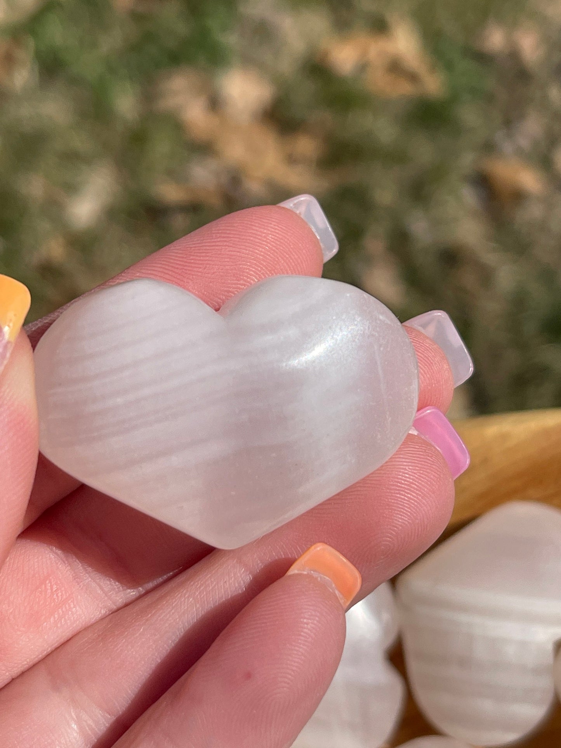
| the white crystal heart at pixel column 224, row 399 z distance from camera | 0.154 meters |
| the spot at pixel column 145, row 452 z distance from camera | 0.152 meters |
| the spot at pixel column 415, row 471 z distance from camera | 0.170 meters |
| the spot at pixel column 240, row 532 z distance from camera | 0.157 meters |
